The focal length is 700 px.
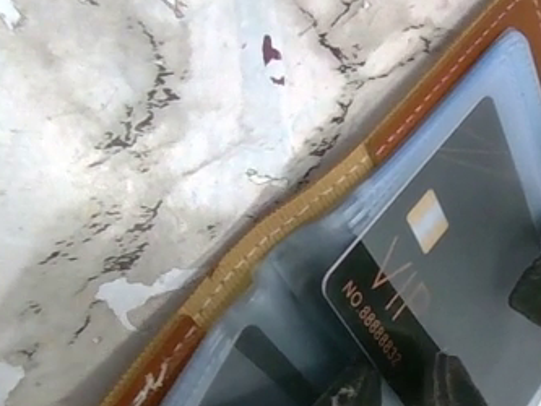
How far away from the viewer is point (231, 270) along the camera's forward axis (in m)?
0.124

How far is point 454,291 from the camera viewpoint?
5.85 inches

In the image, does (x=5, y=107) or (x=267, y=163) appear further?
(x=267, y=163)

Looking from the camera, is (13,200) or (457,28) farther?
(457,28)

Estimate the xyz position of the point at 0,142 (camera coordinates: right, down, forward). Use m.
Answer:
(-0.034, -0.007, 0.105)

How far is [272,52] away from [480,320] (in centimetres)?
7.8

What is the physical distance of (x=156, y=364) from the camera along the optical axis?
0.394 feet

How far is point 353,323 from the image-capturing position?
0.130 m

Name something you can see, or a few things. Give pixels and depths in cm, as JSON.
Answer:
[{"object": "dark credit card", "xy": [468, 257], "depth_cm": 15.0}]

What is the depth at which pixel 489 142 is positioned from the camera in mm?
147

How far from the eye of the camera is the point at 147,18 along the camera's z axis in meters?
0.112

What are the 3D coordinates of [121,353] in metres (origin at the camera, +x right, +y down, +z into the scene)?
(-0.023, 0.024, 0.119)

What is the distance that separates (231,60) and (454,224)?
57mm

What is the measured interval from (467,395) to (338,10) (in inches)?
2.79

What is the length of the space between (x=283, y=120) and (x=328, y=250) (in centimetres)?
2.4

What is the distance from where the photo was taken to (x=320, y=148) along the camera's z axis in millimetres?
133

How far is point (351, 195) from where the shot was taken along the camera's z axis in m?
0.131
